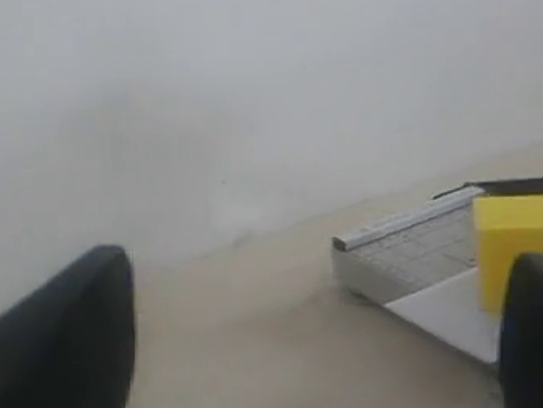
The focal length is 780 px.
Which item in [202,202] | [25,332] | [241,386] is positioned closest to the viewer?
[25,332]

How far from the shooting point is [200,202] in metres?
0.757

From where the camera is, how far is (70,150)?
682 mm

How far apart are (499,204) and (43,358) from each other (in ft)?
1.646

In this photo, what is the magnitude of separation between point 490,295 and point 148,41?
362 mm

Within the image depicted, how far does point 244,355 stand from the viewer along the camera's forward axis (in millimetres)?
601

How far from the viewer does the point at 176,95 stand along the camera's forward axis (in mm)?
713

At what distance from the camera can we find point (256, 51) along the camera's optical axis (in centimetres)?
73.9

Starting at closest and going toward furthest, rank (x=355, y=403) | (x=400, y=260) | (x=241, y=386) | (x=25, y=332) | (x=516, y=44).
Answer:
(x=25, y=332) → (x=355, y=403) → (x=241, y=386) → (x=400, y=260) → (x=516, y=44)

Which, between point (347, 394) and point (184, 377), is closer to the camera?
point (347, 394)

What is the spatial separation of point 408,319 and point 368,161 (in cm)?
32.7

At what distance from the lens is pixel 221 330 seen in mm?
639

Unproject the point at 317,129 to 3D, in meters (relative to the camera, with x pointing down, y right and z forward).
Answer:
(-0.077, 0.047, 0.799)

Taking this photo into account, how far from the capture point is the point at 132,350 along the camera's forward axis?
0.125 m

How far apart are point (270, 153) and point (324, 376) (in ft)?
0.914

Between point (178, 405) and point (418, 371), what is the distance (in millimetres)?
165

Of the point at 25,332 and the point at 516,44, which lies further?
the point at 516,44

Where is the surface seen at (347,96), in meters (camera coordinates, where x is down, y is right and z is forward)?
(-0.111, 0.078, 0.805)

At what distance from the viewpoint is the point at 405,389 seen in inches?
20.98

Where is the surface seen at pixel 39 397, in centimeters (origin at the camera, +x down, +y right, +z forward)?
(2.0, -2.4, 8.7)

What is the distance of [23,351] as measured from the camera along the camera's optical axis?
0.087 meters

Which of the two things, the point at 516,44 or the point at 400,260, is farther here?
the point at 516,44

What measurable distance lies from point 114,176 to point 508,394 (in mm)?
616
